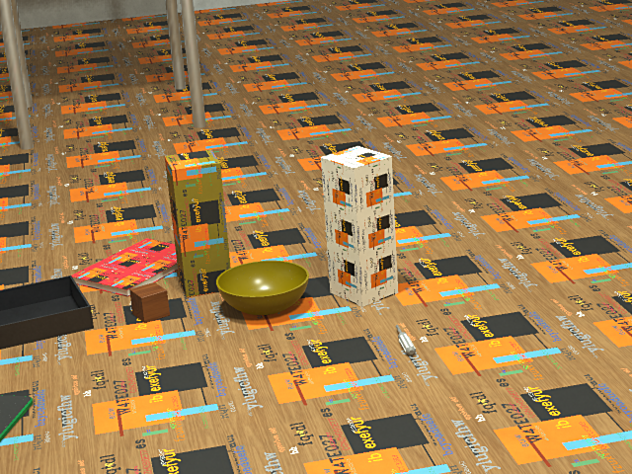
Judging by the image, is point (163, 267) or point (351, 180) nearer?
point (351, 180)

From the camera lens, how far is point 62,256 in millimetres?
2044

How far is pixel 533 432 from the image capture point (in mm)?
1414

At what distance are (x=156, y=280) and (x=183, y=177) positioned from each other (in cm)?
21.1

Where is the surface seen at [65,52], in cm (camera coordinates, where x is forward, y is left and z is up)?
(359.3, 73.3, 53.9)

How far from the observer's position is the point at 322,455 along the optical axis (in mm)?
1397

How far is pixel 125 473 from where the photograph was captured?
139.0 cm

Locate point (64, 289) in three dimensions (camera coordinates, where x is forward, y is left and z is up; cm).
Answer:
(186.9, 38.3, -8.0)

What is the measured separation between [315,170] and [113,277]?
604 mm

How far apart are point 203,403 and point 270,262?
35.8cm

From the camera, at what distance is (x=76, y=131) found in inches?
109.03

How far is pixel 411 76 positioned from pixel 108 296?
1.38 m

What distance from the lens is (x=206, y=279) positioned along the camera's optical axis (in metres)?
1.84

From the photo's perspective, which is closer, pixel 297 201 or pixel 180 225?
pixel 180 225

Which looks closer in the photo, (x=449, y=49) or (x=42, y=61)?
(x=449, y=49)

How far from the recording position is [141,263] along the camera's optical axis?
77.07 inches

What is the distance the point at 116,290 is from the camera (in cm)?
187.8

